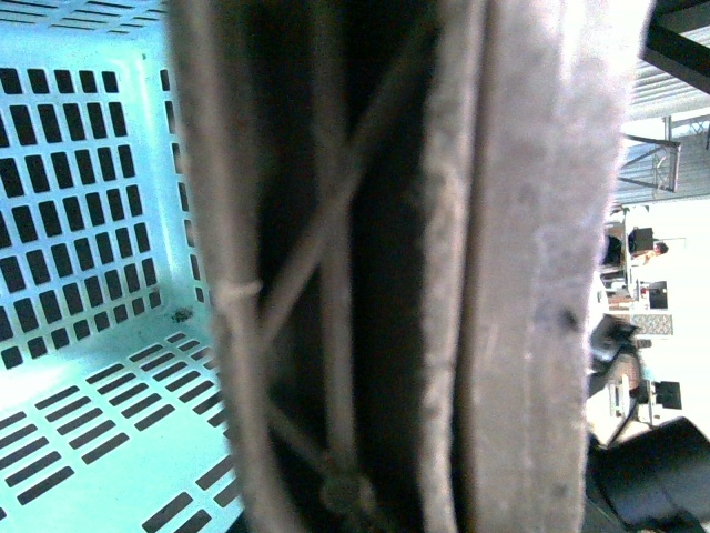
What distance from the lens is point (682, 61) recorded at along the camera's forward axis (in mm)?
541
